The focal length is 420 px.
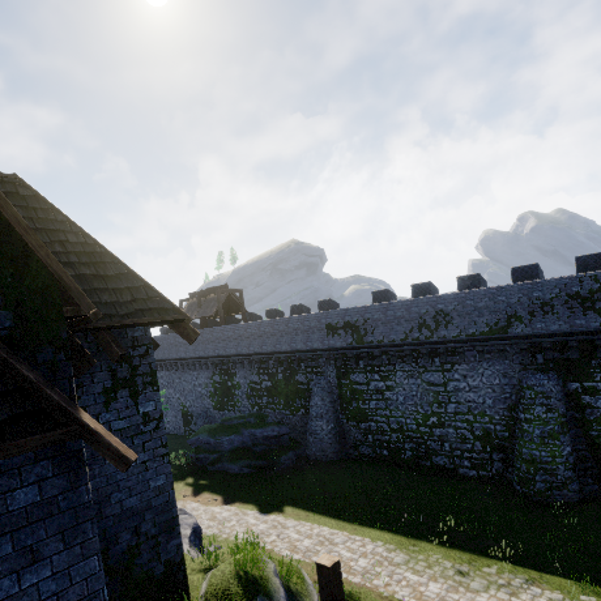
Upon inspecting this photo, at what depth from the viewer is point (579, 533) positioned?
16.9 m

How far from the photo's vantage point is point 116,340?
22.7 ft

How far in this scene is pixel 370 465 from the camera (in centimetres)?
2654

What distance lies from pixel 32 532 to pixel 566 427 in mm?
22894

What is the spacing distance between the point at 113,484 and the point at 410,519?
620 inches

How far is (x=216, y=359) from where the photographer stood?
3687 cm

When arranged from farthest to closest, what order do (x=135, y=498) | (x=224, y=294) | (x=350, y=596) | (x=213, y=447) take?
(x=224, y=294)
(x=213, y=447)
(x=350, y=596)
(x=135, y=498)

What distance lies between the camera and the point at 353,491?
2264cm

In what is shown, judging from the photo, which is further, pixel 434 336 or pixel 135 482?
pixel 434 336

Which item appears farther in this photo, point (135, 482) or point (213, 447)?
point (213, 447)

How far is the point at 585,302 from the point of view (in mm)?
20297

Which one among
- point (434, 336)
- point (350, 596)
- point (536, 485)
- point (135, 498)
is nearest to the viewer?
point (135, 498)

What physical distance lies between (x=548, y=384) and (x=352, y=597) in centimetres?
1379

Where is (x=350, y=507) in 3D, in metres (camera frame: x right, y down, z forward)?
(2.54, 10.67, 20.73)

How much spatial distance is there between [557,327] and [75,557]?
73.1 ft

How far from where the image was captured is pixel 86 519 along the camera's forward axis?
385 centimetres

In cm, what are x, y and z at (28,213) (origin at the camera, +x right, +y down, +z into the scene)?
(-509, -160, 749)

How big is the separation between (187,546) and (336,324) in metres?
19.5

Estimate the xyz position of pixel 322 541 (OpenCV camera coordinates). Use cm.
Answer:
(93, 1054, 1733)

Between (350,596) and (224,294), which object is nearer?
(350,596)

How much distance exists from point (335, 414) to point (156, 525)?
2254 centimetres

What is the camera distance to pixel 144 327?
797cm

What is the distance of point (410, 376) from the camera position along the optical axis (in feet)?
85.1
